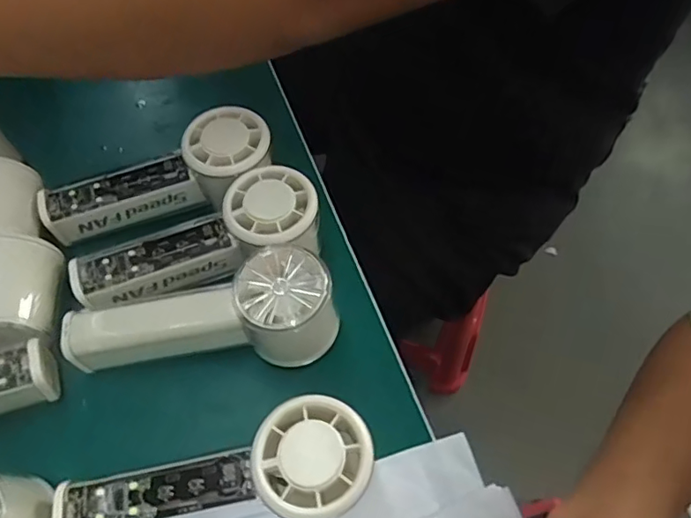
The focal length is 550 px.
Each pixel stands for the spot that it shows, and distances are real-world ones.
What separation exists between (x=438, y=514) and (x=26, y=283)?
26.7 centimetres

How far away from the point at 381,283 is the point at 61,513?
42.4 cm

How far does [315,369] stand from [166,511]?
0.382ft

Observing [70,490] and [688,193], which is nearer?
[70,490]

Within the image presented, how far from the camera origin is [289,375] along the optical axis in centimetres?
34.1

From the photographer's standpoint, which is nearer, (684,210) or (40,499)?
(40,499)

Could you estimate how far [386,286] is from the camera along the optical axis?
64.0cm

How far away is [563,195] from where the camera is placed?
0.62 meters

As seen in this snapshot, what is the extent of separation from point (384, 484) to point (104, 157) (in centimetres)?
32.5

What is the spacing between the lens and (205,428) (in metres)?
0.33

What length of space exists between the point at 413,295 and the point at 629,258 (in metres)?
1.18

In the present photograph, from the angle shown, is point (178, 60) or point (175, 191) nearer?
point (178, 60)

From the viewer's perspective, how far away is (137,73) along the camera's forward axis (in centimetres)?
31.3

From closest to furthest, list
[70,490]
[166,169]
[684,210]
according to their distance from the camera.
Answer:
1. [70,490]
2. [166,169]
3. [684,210]

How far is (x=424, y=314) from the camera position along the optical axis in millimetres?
668

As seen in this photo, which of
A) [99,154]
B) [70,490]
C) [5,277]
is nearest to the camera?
[70,490]

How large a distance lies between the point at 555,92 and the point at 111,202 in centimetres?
41.9

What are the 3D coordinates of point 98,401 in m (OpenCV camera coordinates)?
(-0.147, 0.085, 0.325)

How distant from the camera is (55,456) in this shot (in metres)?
0.31

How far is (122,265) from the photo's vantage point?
33.5cm

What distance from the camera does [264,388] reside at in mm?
338

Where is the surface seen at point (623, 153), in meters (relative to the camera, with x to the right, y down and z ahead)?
(0.716, -0.271, 1.410)

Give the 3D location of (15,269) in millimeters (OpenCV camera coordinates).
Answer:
(-188, 6, 313)
